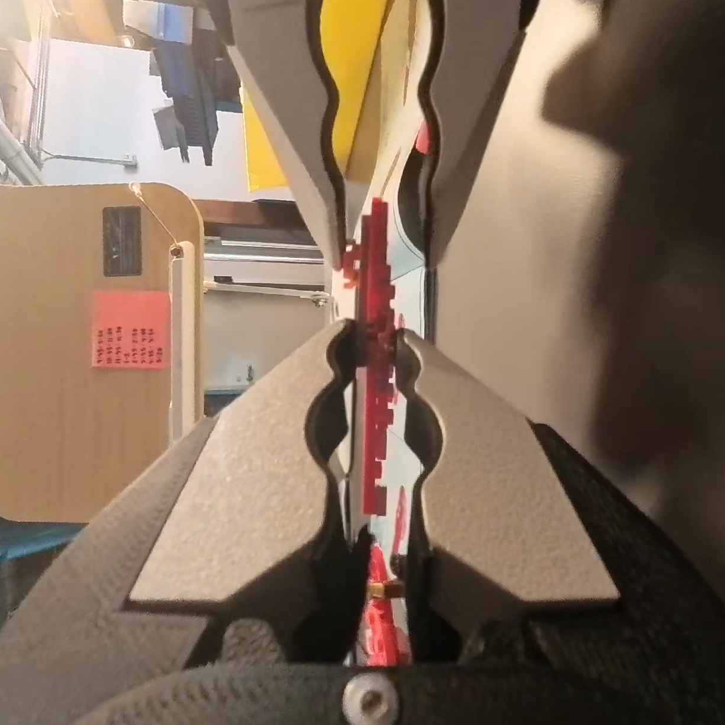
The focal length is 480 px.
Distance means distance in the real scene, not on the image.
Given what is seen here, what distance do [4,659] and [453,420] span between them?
7.6cm

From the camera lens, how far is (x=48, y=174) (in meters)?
4.865

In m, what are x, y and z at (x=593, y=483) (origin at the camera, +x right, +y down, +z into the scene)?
(0.040, 0.021, 0.080)

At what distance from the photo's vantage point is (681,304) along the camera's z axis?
9.7cm

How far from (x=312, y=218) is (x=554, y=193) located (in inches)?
2.86

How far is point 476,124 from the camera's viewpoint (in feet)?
0.412

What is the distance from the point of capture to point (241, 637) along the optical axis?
5.9 cm

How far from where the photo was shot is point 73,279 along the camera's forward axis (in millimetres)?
500

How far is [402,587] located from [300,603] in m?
0.098

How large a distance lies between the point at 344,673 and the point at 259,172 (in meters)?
0.500

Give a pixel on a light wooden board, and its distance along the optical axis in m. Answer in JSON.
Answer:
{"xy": [68, 351], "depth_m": 0.497}

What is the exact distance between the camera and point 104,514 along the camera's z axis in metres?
0.076

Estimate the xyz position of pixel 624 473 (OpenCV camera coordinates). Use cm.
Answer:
(6.3, 2.7, 11.2)

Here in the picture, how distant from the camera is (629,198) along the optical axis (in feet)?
0.369

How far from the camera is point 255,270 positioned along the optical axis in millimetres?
4446

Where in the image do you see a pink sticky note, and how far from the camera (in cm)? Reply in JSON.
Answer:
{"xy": [129, 330], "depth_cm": 49.2}
